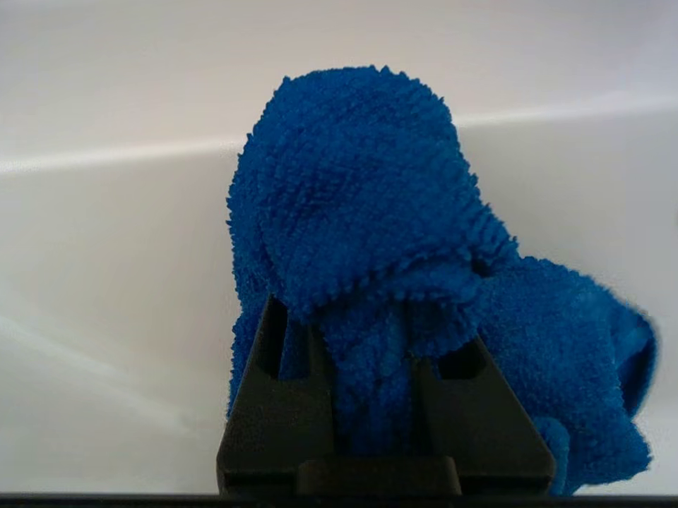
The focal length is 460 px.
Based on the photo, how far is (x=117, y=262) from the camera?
0.16 metres

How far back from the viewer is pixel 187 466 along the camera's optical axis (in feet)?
0.58

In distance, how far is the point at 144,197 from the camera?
14.5cm

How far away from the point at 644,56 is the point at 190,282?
173 mm

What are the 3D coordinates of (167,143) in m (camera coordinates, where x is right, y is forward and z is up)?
(-0.060, 0.156, 0.038)

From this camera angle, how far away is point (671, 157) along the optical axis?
0.456ft

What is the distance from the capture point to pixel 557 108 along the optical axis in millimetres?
147

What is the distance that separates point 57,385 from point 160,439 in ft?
0.15

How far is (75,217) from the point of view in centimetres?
14.8

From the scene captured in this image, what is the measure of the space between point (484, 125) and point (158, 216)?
0.11m

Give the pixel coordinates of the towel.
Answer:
(366, 212)

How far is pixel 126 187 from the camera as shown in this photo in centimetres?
14.4

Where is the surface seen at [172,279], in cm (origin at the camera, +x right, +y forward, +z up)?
(-6.0, 16.2, -0.9)

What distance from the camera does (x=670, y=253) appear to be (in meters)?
0.15

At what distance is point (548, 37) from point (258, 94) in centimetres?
10.8
